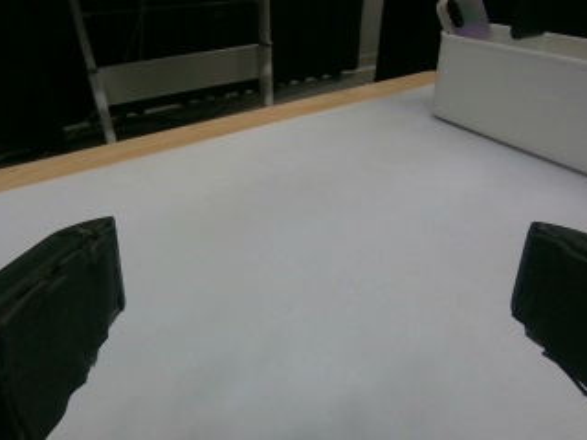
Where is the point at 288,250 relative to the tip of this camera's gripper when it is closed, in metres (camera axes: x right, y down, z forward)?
(-0.009, 0.014, 0.170)

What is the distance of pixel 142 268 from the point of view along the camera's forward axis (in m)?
0.266

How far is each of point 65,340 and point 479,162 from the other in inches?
16.00

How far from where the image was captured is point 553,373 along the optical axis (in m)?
0.208

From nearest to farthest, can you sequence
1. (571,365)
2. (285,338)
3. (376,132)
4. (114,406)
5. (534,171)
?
(571,365)
(114,406)
(285,338)
(534,171)
(376,132)

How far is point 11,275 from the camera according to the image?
63mm

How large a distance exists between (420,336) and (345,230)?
0.104 metres

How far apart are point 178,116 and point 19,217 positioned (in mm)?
1893

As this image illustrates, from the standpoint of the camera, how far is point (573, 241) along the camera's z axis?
0.259ft

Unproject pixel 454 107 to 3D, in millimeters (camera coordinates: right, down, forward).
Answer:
(182, -128, 457)

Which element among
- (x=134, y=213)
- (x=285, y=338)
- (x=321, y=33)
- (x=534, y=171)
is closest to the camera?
(x=285, y=338)

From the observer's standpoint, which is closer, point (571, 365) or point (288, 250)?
point (571, 365)

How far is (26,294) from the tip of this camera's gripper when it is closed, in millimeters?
72

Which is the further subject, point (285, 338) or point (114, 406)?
point (285, 338)

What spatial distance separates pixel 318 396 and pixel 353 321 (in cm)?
5.2

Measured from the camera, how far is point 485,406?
0.634 ft

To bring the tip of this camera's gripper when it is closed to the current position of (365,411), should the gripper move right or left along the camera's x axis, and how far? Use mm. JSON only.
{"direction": "right", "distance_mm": 28}

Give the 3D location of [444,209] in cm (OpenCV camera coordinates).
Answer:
(12.3, -0.8, 32.9)

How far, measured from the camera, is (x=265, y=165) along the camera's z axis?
38.6 cm

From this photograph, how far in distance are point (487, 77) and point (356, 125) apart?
14.1 cm

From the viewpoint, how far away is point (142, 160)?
39.2 cm

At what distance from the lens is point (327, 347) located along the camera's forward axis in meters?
0.219

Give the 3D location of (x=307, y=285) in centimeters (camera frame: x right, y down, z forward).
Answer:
(0.9, 4.2, 25.6)

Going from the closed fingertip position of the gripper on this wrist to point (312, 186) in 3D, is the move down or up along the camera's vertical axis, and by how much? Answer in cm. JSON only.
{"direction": "up", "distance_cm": 3.8}

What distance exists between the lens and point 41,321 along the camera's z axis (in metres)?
0.061

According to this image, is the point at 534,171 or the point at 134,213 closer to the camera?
the point at 134,213

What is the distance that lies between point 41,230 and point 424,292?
282 millimetres
